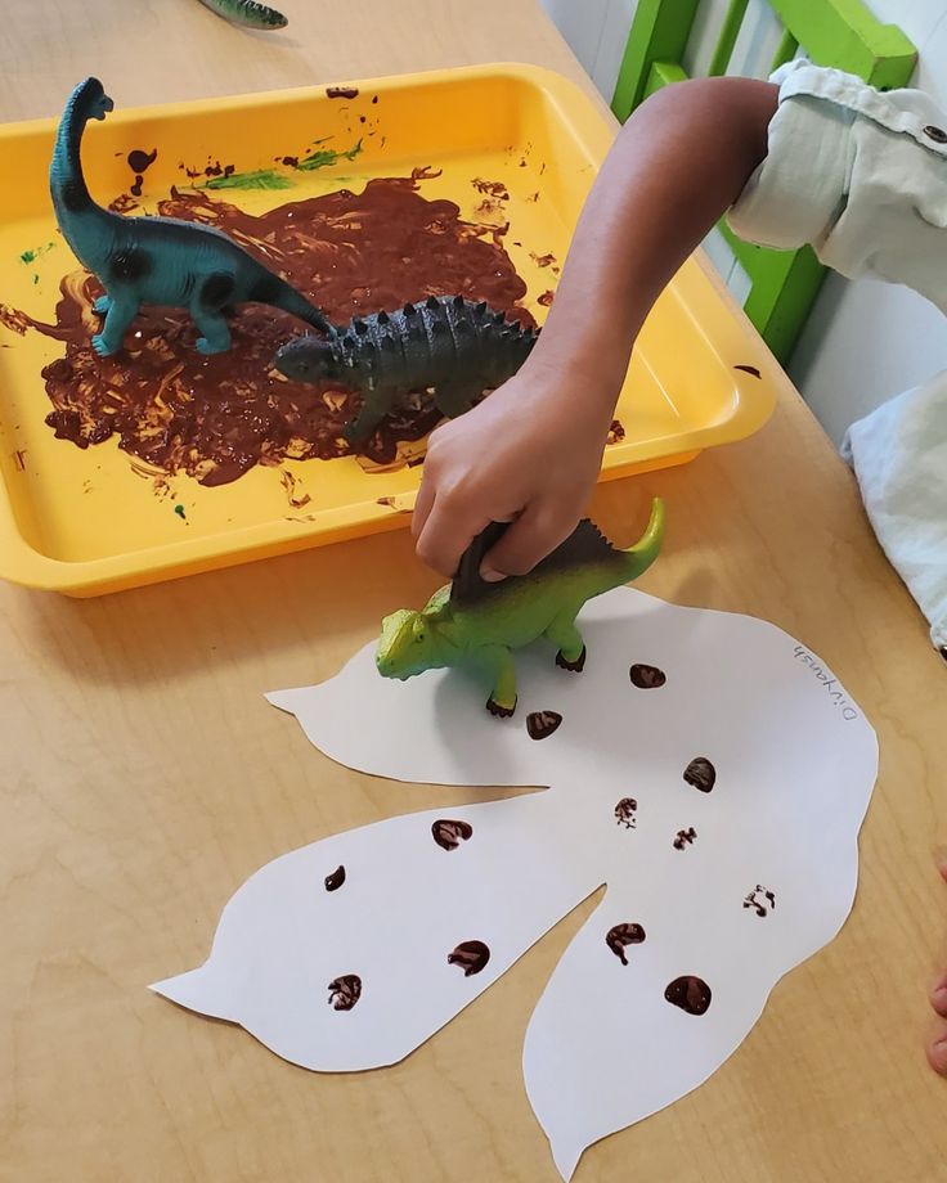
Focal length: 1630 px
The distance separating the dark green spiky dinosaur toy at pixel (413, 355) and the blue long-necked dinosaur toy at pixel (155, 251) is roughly 5.7 inches.
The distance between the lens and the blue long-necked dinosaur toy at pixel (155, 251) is 33.1 inches.
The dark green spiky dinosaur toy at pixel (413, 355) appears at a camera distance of 32.9 inches.
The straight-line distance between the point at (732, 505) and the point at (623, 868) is 8.9 inches.
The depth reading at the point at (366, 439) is 33.7 inches.
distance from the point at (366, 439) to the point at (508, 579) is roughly 6.4 inches
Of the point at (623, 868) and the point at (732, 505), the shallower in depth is the point at (623, 868).
